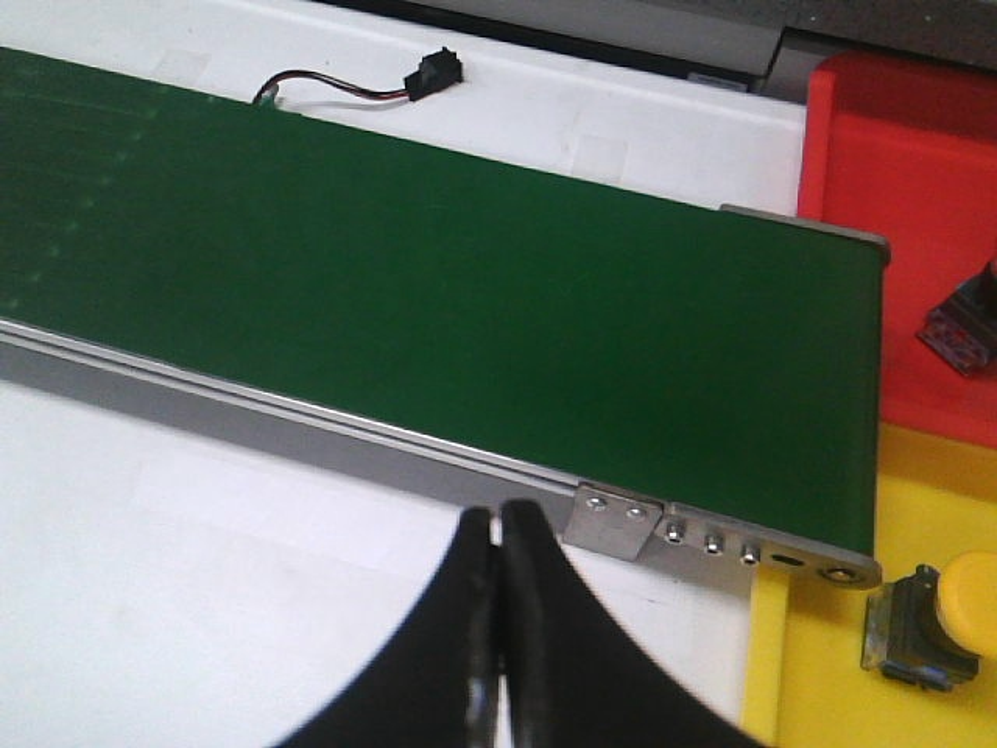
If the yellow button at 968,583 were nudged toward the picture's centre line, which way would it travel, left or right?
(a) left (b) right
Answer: a
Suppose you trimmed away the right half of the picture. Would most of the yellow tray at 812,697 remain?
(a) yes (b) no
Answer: b
